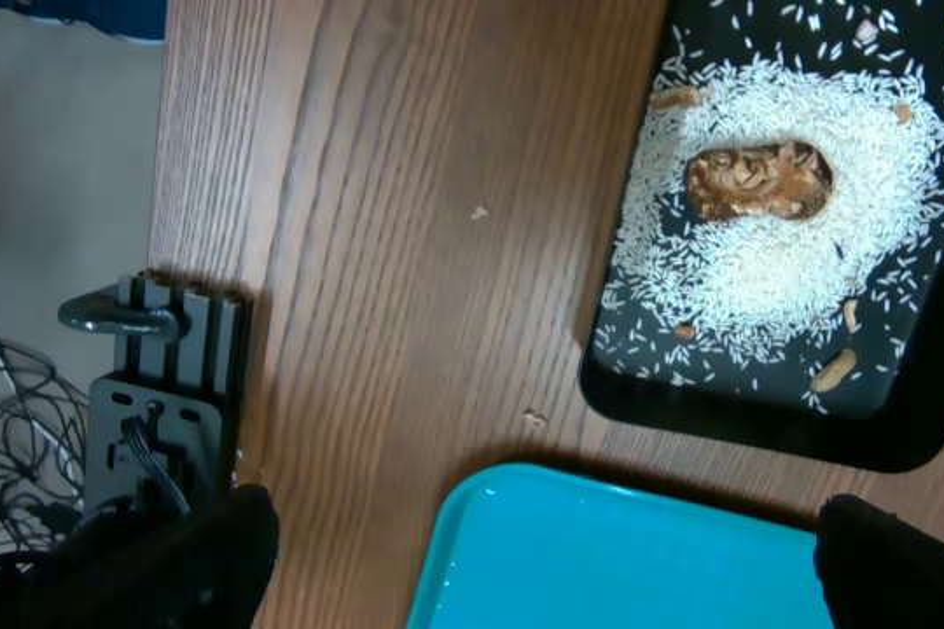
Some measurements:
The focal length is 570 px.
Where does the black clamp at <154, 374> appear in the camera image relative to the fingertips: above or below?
above
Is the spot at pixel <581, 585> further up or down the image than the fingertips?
down
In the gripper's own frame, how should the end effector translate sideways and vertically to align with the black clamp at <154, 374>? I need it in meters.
left by 0.21 m and down by 0.09 m
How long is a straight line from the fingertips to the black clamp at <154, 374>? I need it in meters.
0.29 m
